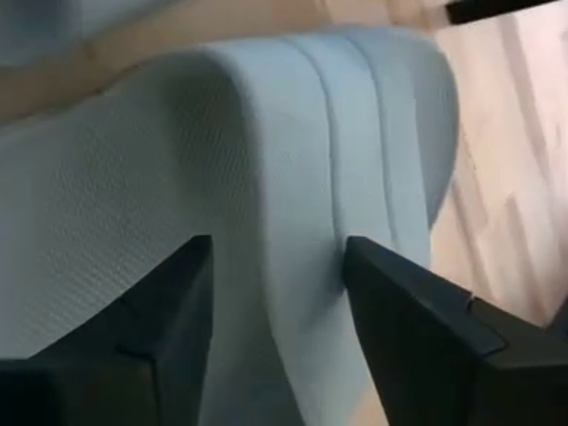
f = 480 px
Please report the up or down distance, in the wrist camera image, between the gripper's pointing line and the pale grey slide at (269,144). A rough figure will do.
Answer:
26 mm up
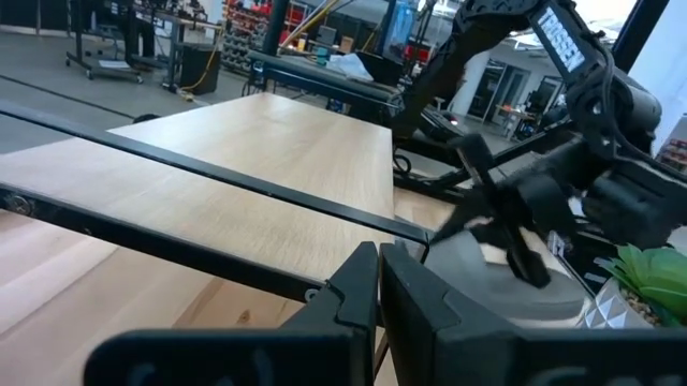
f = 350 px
Please report the up or down distance, in the wrist camera image, between the gripper's pointing line and the green leafy plant. A rough figure will do.
Answer:
96 mm down
